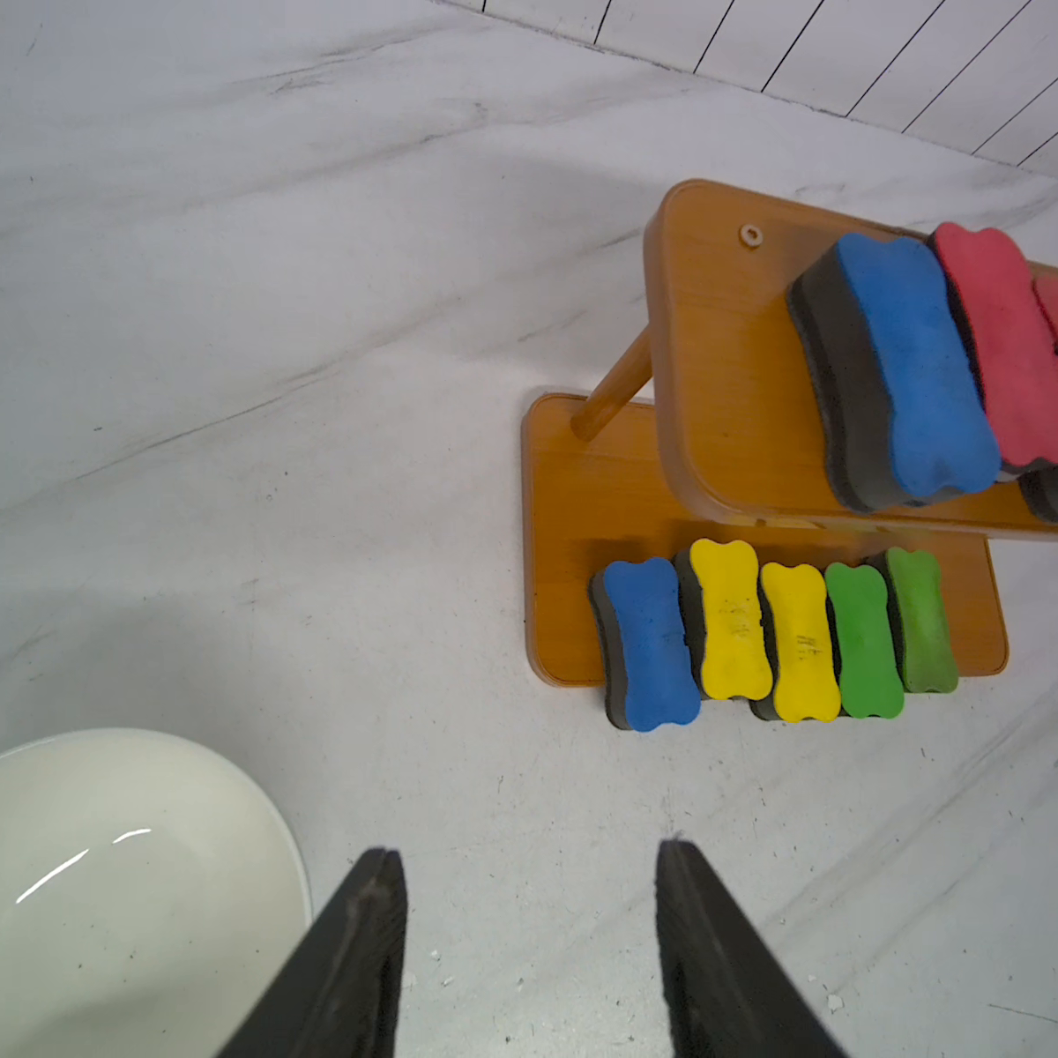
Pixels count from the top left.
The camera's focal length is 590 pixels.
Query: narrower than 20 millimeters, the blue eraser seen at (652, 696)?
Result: No
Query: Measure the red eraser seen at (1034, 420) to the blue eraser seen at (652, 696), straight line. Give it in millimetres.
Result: 156
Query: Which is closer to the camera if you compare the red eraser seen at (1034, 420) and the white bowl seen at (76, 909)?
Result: red eraser
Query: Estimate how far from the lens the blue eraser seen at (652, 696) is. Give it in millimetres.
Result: 255
